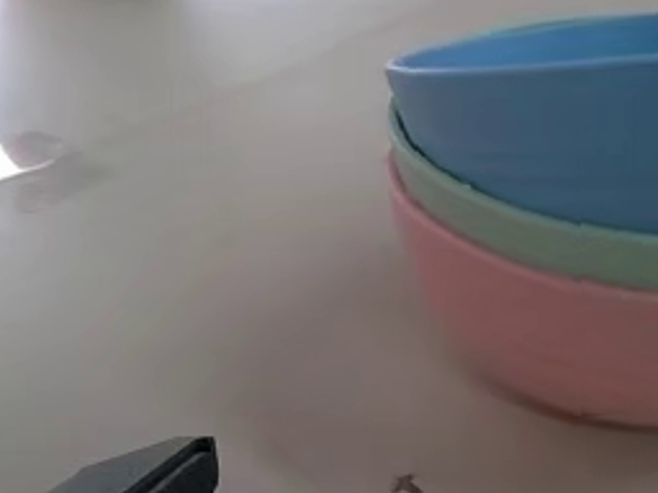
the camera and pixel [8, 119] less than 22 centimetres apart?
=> nope
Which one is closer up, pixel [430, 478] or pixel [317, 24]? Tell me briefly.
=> Pixel [430, 478], I think.
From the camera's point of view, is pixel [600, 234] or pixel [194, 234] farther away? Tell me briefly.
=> Pixel [194, 234] is further.
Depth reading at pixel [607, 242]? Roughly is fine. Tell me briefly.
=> Depth: 20 centimetres.
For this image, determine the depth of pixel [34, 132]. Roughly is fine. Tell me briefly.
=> Close to 45 centimetres.
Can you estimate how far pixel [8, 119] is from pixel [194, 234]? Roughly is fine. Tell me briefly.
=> I get 15 centimetres.
